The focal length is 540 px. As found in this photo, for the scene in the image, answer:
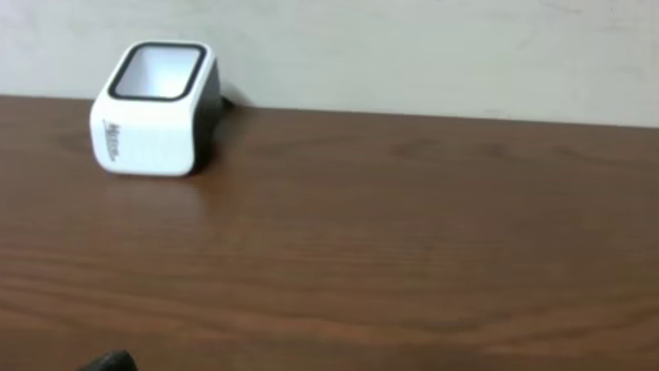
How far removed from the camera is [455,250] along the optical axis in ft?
1.291

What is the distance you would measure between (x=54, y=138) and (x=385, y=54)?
334 mm

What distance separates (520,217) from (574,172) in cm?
10.6

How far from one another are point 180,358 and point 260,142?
0.897ft

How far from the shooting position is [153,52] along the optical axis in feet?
1.670

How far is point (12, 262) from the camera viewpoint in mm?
395

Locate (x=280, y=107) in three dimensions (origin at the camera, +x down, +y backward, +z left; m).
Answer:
(-0.086, -0.610, 0.052)

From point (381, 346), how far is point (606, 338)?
0.140 meters

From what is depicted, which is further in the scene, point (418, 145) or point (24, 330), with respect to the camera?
point (418, 145)

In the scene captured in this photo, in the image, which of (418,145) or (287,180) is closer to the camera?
(287,180)

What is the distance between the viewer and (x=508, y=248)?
39.1 centimetres

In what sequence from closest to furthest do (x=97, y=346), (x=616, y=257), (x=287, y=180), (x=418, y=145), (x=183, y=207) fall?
(x=97, y=346), (x=616, y=257), (x=183, y=207), (x=287, y=180), (x=418, y=145)

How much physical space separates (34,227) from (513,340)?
1.160 ft

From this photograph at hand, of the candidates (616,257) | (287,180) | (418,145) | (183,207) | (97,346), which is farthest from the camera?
(418,145)

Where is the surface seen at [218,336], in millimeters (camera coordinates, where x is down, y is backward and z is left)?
(90, -330, 64)

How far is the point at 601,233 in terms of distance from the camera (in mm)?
404

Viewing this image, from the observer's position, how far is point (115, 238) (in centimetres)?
41.5

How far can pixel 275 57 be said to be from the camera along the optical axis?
0.579 m

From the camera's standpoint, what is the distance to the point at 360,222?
0.427 meters

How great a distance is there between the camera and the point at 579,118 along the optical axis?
1.858 feet

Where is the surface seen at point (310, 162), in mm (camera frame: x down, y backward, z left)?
(-22, -511, 16)

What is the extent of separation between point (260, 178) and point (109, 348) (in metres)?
0.203

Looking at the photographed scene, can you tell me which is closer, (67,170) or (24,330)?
(24,330)
